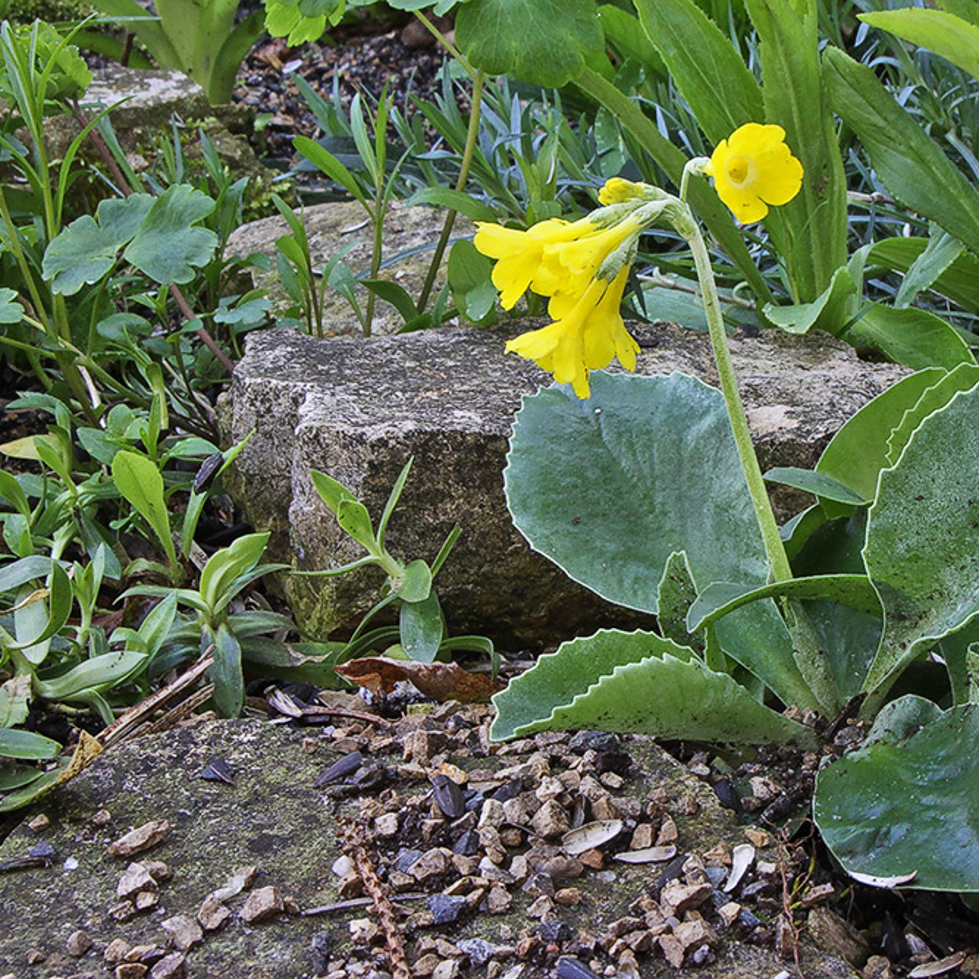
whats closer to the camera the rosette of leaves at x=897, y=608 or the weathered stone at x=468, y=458 Of the rosette of leaves at x=897, y=608 and the weathered stone at x=468, y=458, nearest the camera position is the rosette of leaves.
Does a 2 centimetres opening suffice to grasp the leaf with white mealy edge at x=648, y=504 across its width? No.
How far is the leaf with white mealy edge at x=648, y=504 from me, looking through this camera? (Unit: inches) Relative to the camera, the leaf with white mealy edge at x=648, y=504 sits at a depth of 19.4 inches.
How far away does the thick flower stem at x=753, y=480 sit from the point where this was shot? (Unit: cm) The camera is separated from the thick flower stem at x=753, y=480 by 44.6 centimetres.
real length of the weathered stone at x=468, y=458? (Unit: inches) The actual length of the weathered stone at x=468, y=458 is close to 7.9 inches.
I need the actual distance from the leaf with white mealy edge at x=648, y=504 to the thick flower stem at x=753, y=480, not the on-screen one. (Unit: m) Going straight from the leaf with white mealy edge at x=648, y=504 to the thick flower stem at x=753, y=480 covers 0.054 metres.
